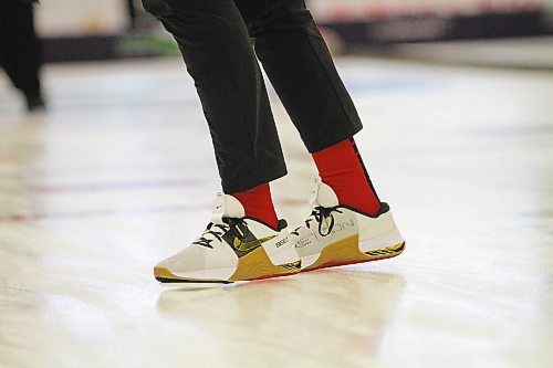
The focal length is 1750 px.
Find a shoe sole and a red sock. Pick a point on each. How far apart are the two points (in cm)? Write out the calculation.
Shoe sole: at (242, 271), depth ~ 337.4 cm
Red sock: at (347, 176), depth ~ 344.8 cm
Difference in the image plane ~ 27.6 cm
Depth difference = 344.8 - 337.4 = 7.4 cm
Straight-line distance = sqrt(difference in the image plane**2 + depth difference**2) = sqrt(27.6**2 + 7.4**2) = 28.6 cm
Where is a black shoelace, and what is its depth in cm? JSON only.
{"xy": [222, 230], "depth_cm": 338.3}
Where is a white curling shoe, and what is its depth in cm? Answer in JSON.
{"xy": [231, 250], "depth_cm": 336.5}
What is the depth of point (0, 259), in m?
3.697
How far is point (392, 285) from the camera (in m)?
3.306
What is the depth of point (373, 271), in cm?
346.0
